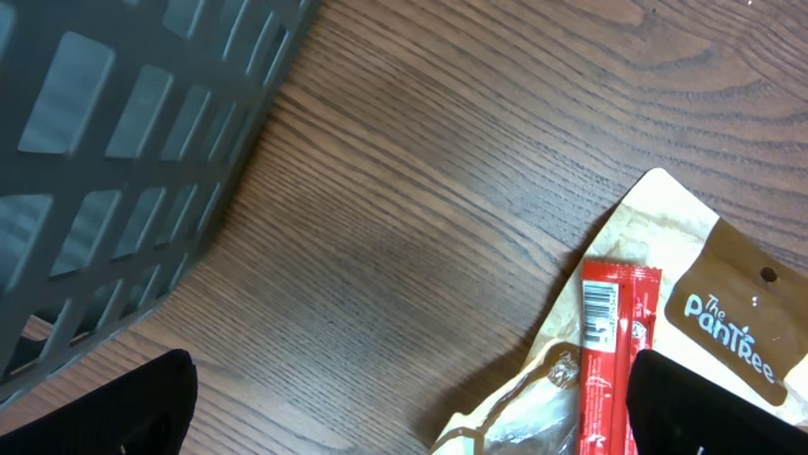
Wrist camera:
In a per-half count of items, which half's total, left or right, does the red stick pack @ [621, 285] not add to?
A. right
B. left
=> B
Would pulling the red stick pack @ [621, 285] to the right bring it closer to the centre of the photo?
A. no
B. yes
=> A
